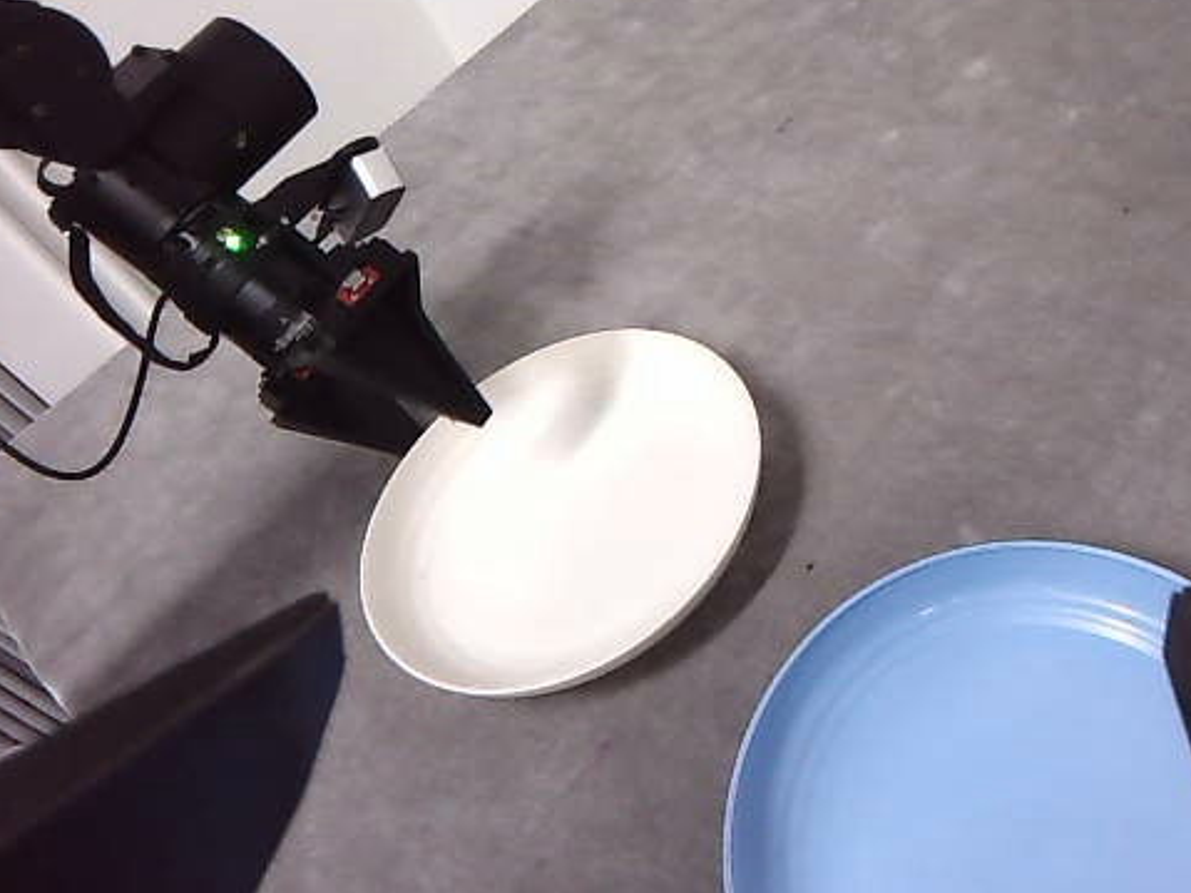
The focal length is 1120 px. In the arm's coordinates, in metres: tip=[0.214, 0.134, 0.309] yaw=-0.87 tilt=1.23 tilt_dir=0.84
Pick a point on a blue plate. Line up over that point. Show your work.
Blue plate: pixel (968, 782)
Spot straight below the gripper: below the picture
Offset right in the picture ≈ -0.021 m
Offset up in the picture ≈ 0.117 m
Picture right, in the arm's axes = (cos(yaw), sin(yaw)) = (cos(-0.87), sin(-0.87)) = (0.645, -0.764)
Picture up, in the arm's axes = (-sin(yaw), cos(yaw)) = (0.764, 0.645)
Move = offset right × picture right + offset up × picture up = -0.021 × (0.645, -0.764) + 0.117 × (0.764, 0.645) = (0.076, 0.092) m
New position = tip + move = (0.214, 0.134) + (0.076, 0.092) = (0.290, 0.226) m
Length of the move = √(0.076² + 0.092²) = 0.119 m
Lined up to begin with (within 0.02 m)? 0.119 ≥ 0.02, so no
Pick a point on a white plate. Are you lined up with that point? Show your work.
White plate: pixel (543, 541)
Spot straight below the gripper: below the picture
Offset right in the picture ≈ -0.201 m
Offset up in the picture ≈ 0.258 m
Picture right, in the arm's axes = (cos(yaw), sin(yaw)) = (cos(-0.87), sin(-0.87)) = (0.645, -0.764)
Picture up, in the arm's axes = (-sin(yaw), cos(yaw)) = (0.764, 0.645)
Move = offset right × picture right + offset up × picture up = -0.201 × (0.645, -0.764) + 0.258 × (0.764, 0.645) = (0.067, 0.320) m
New position = tip + move = (0.214, 0.134) + (0.067, 0.320) = (0.281, 0.454) m
Length of the move = √(0.067² + 0.320²) = 0.327 m
Lined up (within 0.02 m)? 0.327 ≥ 0.02, so no
